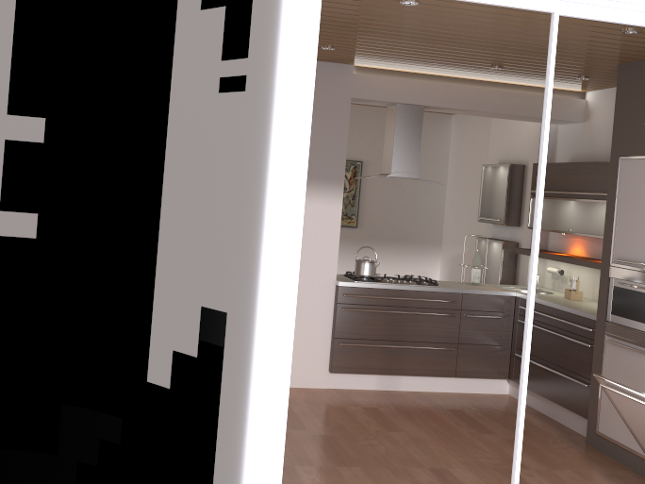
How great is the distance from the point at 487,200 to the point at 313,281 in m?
2.47

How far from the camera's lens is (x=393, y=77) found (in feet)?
23.0

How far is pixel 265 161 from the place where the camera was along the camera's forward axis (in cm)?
328

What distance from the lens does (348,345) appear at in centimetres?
699

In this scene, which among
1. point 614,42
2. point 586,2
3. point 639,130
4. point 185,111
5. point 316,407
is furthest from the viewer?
point 316,407

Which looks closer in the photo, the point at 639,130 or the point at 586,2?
the point at 586,2

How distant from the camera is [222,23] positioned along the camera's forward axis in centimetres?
320

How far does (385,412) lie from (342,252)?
3798mm

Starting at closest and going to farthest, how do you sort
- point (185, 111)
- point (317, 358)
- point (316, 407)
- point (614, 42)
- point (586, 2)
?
point (185, 111), point (586, 2), point (614, 42), point (316, 407), point (317, 358)

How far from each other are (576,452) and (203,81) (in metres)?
4.04

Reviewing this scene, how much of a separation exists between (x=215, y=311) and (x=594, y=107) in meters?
5.12

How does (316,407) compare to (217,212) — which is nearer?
(217,212)

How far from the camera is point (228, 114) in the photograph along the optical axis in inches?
127

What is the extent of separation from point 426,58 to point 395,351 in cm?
244

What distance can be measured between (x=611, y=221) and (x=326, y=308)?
7.70 feet

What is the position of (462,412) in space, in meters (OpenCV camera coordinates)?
(1.09, 1.33, 6.69)

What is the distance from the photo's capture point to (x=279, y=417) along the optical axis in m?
3.41

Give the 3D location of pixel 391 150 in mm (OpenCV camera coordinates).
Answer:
(590, -781, 7140)

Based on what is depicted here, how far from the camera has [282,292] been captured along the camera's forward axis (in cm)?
337

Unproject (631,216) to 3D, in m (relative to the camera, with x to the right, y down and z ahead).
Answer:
(2.09, -0.18, 5.78)

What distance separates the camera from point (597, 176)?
21.9 feet

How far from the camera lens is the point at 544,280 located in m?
7.98

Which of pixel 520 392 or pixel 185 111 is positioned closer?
pixel 185 111
